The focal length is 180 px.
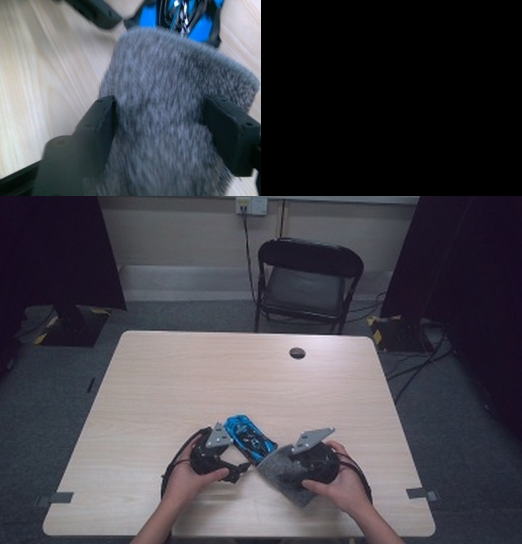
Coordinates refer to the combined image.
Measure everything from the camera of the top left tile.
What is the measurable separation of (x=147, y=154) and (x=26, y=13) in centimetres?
18.9

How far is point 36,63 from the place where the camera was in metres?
0.16

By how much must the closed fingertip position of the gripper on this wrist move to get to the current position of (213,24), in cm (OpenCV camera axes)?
(4.1, -5.8, 0.8)

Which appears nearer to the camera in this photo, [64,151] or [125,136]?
[64,151]

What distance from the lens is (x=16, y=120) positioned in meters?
0.14

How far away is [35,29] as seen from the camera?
178 mm

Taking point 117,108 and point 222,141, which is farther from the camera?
point 117,108

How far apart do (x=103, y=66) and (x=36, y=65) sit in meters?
0.06

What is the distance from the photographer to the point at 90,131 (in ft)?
0.23

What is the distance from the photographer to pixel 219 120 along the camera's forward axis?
0.08 meters

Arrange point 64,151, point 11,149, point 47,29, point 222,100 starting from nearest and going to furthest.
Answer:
point 64,151 → point 222,100 → point 11,149 → point 47,29

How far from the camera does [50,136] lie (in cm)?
13.7

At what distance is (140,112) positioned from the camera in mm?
98

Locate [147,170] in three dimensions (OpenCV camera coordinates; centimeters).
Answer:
(0.9, 3.7, 8.9)

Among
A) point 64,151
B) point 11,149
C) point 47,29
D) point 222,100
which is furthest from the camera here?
point 47,29

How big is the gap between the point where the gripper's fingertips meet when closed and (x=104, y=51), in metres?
0.08

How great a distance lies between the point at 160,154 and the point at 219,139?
0.098 ft

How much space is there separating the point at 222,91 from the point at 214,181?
0.05m

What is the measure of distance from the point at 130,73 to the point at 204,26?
6.4 cm

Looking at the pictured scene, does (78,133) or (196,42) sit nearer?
(78,133)

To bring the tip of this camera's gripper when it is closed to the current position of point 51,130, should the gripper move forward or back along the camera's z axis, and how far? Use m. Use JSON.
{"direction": "forward", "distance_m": 0.027}

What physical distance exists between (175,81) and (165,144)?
3.5 cm

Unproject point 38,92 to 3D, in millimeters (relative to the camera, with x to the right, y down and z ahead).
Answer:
(-75, -4, 152)

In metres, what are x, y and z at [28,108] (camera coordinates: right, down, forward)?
(-0.082, 0.008, 0.148)

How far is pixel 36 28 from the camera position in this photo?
179 millimetres

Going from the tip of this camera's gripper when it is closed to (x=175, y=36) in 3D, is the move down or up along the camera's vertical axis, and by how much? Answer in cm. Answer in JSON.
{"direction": "up", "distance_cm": 4.3}

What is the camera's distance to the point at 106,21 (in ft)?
0.44
